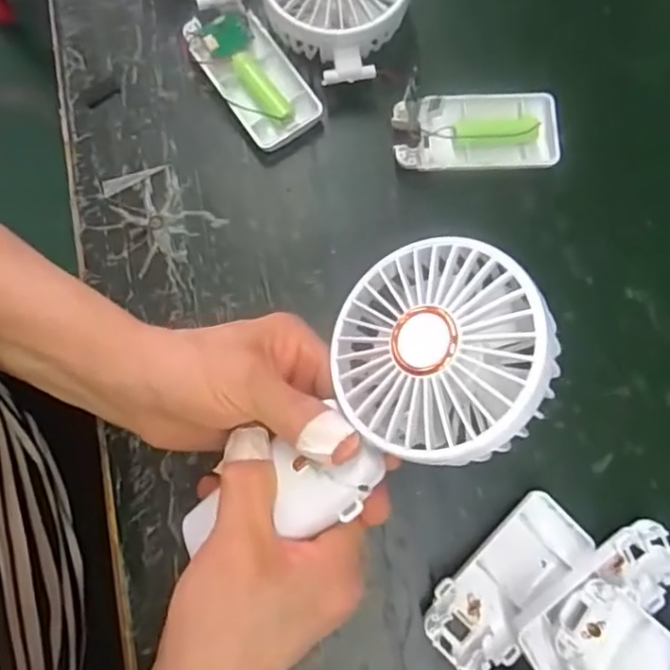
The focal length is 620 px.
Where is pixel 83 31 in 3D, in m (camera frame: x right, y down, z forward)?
(-0.158, -0.190, 0.378)

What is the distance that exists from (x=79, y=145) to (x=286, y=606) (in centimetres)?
28.8

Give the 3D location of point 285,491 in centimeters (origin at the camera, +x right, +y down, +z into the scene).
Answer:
(-2.0, 6.3, 25.3)

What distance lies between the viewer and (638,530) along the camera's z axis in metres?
0.319

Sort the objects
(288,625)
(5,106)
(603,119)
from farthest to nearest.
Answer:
(5,106)
(603,119)
(288,625)

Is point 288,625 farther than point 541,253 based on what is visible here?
No

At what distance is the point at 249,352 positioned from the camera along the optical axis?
25.4 cm

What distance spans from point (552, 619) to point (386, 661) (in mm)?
88

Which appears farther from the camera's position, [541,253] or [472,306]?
[541,253]

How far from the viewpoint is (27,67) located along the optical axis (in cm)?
119.4

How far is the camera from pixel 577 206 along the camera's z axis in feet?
1.216

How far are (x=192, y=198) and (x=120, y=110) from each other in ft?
0.243

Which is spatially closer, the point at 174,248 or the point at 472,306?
the point at 472,306

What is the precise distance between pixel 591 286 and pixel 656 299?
0.038m

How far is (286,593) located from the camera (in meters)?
0.231

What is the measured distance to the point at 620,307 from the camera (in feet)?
1.173

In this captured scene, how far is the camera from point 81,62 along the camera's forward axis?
374mm

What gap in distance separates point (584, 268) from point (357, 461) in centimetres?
19.9

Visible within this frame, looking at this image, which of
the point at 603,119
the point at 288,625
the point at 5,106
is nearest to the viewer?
the point at 288,625

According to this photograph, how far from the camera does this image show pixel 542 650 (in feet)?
1.065

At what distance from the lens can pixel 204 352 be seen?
25.6 cm

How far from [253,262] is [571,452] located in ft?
0.681

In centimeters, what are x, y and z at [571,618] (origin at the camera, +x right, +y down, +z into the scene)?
(11.7, 14.0, 31.8)
